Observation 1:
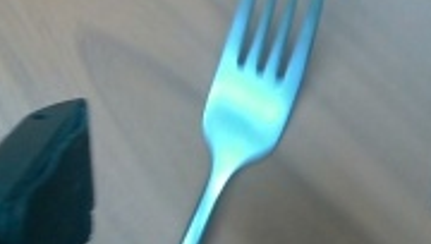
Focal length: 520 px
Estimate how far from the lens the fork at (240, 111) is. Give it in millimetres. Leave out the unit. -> 149
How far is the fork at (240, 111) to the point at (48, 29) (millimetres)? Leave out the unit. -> 66
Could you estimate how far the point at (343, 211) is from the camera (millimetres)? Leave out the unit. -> 143
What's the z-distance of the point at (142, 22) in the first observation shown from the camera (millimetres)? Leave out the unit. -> 158
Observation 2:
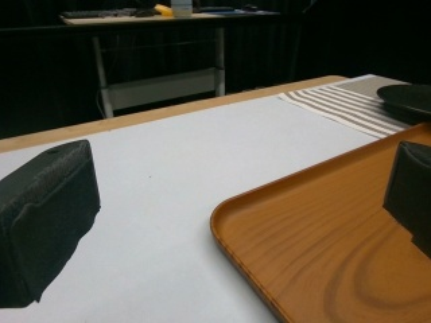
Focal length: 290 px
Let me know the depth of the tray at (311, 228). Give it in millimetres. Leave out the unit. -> 233
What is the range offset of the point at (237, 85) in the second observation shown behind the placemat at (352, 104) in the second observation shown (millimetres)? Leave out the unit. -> 1416
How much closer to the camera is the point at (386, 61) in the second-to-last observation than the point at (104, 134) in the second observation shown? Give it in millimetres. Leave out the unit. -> 257
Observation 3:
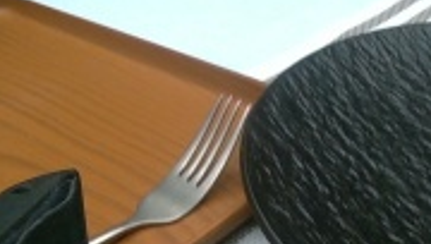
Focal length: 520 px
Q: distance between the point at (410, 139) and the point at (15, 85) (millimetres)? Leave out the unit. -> 246
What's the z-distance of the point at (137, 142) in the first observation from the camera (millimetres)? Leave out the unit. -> 153
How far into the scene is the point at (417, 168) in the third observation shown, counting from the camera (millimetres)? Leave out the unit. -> 190
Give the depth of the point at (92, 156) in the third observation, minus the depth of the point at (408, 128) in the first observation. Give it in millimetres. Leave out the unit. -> 114
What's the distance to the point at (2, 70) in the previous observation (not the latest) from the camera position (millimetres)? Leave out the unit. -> 1421
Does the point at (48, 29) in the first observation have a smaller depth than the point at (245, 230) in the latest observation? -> Yes.
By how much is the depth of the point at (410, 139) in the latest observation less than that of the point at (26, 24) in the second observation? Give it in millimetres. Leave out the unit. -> 1024
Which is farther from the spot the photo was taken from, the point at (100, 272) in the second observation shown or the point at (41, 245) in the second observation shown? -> point at (100, 272) in the second observation shown
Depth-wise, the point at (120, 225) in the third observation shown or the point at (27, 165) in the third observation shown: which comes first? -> point at (120, 225) in the third observation shown
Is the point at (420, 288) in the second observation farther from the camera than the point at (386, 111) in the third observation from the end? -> Yes.
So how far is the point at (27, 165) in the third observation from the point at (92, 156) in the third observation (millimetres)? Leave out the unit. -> 31
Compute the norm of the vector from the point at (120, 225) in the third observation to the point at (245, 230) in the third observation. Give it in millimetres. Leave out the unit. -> 48
